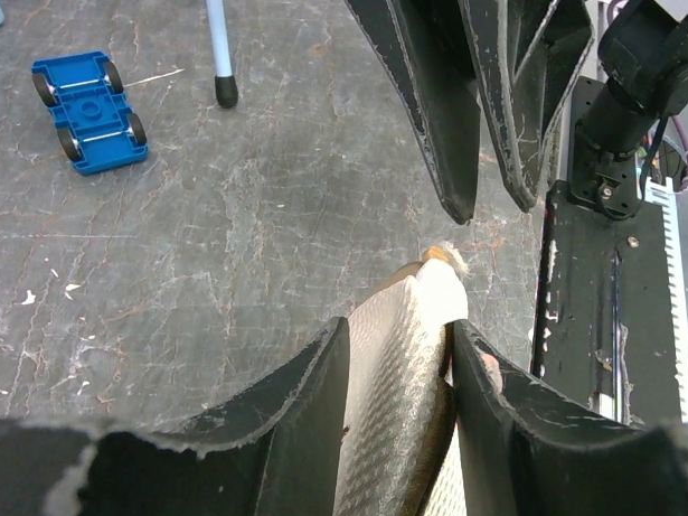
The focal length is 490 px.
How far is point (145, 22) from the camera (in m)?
0.48
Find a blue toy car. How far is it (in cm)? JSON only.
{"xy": [76, 81], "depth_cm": 38.2}
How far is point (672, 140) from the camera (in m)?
0.54
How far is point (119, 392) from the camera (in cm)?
30.2
